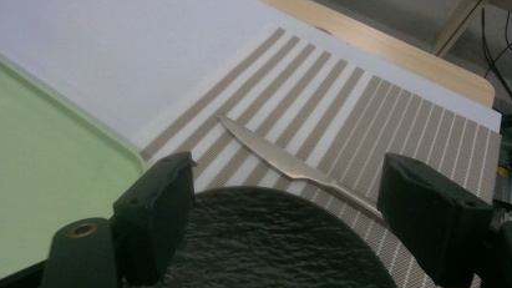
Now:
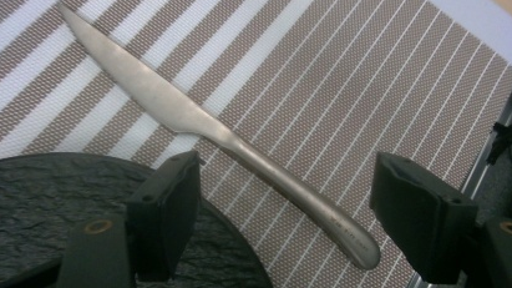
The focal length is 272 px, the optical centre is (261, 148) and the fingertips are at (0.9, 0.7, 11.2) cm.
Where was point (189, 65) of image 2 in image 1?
[294, 139]
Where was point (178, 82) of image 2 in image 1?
[289, 149]
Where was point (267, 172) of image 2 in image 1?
[354, 199]
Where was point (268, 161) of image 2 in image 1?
[353, 193]
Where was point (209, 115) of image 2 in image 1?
[311, 166]
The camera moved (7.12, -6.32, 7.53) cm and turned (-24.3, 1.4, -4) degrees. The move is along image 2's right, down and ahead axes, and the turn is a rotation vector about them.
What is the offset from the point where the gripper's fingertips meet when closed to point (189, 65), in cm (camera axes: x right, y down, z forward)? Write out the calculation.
Same point in image 1: (294, 139)
Lens distortion: small
Corrected for the turn = (294, 139) rotated by (24.3, -1.4, 4) degrees = (295, 17)
Parallax in x = 295 − 189 = 106 px
Pixels from centre = 295 − 261 = 34 px
Depth = (focal length × move right − pixels from centre × move ahead) ÷ parallax = (272 × 7.12 − 34 × 7.53) ÷ 106 = (1936.64 − 256.02) ÷ 106 = 1680.62 ÷ 106 = 15.9 cm
Right of the camera = (x − centre x) × depth ÷ focal length = (189 − 261) × 15.9 ÷ 272 = -4.2 cm
Down from the camera = (y − centre y) × depth ÷ focal length = (65 − 148) × 15.9 ÷ 272 = -4.9 cm
Offset = (right, down, depth) − fingertips = (-4.2, -4.9, 15.9) − (0.9, 0.7, 11.2) = (-5.1, -5.6, 4.7) cm
Between the fingers? no
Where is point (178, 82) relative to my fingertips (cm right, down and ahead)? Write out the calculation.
Same point in image 1: (289, 149)
Lens distortion: small
Corrected for the turn = (289, 149) rotated by (24.3, -1.4, 4) degrees = (289, 29)
Parallax in x = 289 − 178 = 111 px
Pixels from centre = 289 − 261 = 28 px
Depth = (focal length × move right − pixels from centre × move ahead) ÷ parallax = (272 × 7.12 − 28 × 7.53) ÷ 111 = (1936.64 − 210.84) ÷ 111 = 1725.8 ÷ 111 = 15.5 cm
Right of the camera = (x − centre x) × depth ÷ focal length = (178 − 261) × 15.5 ÷ 272 = -4.7 cm
Down from the camera = (y − centre y) × depth ÷ focal length = (82 − 148) × 15.5 ÷ 272 = -3.8 cm
Offset = (right, down, depth) − fingertips = (-4.7, -3.8, 15.5) − (0.9, 0.7, 11.2) = (-5.6, -4.5, 4.3) cm
Between the fingers? no
